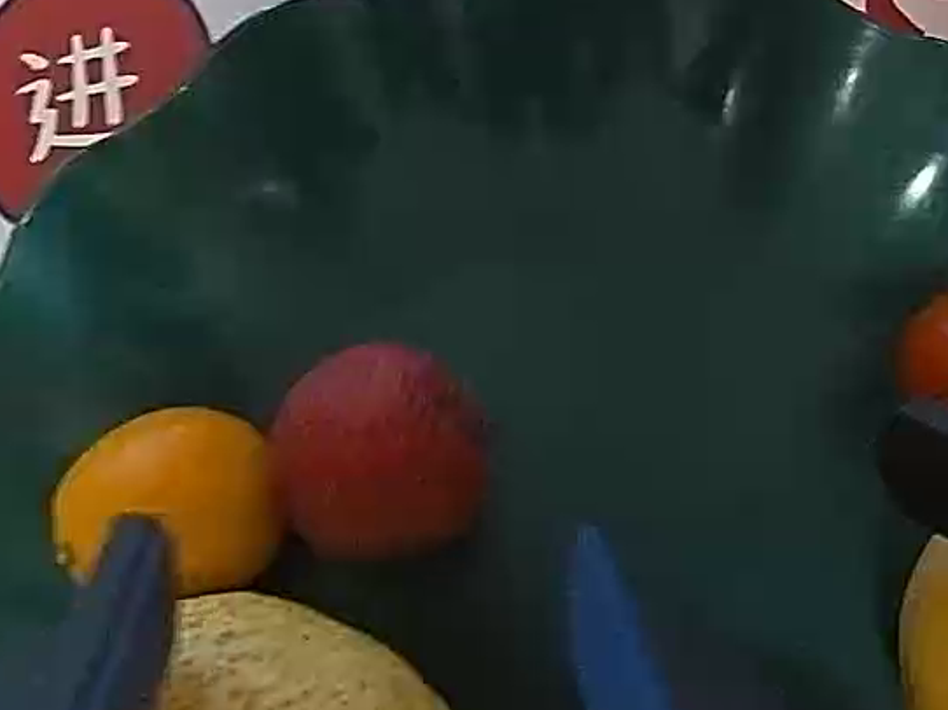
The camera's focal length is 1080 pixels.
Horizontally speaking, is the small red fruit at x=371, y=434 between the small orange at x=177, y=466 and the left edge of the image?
No.
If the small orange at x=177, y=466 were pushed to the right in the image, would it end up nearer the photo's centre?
Yes.
